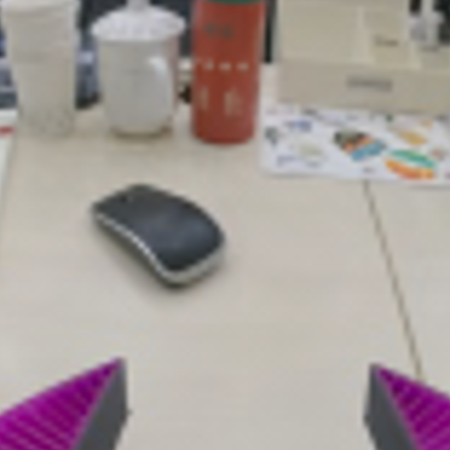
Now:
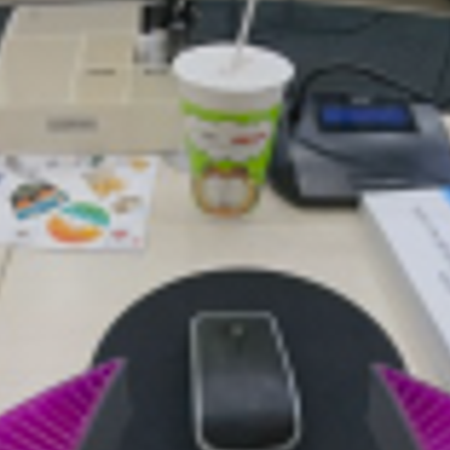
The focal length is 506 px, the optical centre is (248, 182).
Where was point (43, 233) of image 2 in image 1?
[386, 171]
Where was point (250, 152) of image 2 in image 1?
out of view
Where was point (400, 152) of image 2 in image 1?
out of view
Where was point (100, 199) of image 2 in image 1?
[415, 147]
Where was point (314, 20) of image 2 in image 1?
hidden
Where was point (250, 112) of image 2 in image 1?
out of view
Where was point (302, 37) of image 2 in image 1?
hidden
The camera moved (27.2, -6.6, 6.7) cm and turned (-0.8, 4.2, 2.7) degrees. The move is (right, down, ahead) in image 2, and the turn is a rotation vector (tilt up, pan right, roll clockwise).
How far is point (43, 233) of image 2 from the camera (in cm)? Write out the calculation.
In image 1: (386, 171)
Lens distortion: too large to triangulate
Depth by eye ≈ 40.8 cm
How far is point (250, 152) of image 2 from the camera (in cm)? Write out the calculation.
In image 1: out of view, so can't triangulate
Depth by eye ≈ 39.6 cm
